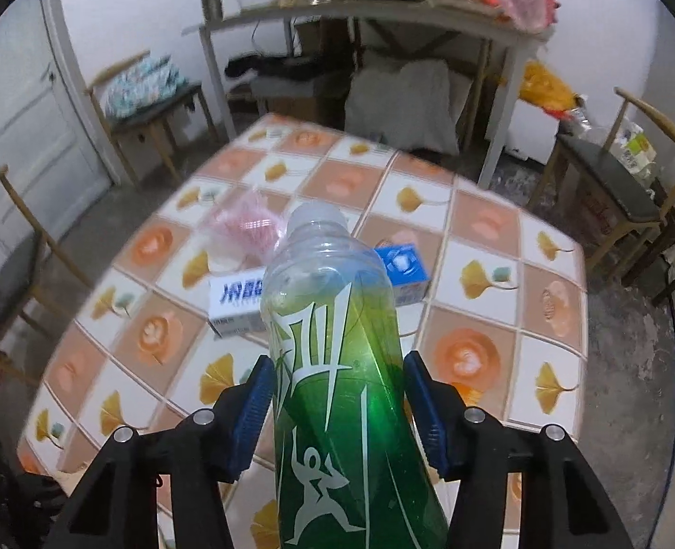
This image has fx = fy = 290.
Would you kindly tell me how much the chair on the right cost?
Sorry, I can't tell its price from the photo.
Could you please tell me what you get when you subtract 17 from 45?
Subtracting 17 from 45 gives 28.
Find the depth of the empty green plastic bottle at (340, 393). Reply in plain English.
It's 9.7 centimetres away.
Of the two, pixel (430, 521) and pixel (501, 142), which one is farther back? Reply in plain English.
Pixel (501, 142) is further away.
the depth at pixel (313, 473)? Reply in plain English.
8.1 centimetres from the camera.
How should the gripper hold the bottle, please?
Please grip it gently around its middle, as thin plastic can crumple if squeezed too hard.
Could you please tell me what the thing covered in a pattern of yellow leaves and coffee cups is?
It is a table, with a checked covering showing yellow leaves and coffee cups.
